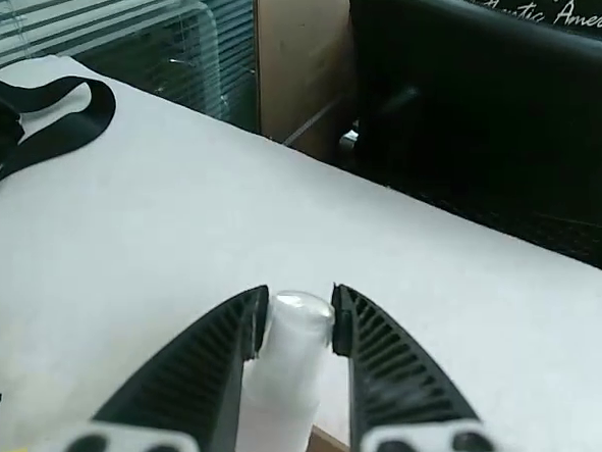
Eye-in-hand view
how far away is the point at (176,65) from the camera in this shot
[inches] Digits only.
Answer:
42.8
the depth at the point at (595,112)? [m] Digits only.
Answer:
0.405
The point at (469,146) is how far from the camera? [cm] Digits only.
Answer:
54.1
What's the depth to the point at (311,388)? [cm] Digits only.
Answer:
14.3
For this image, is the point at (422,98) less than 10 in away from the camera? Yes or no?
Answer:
No.
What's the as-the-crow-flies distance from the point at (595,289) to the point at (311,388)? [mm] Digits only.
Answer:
375
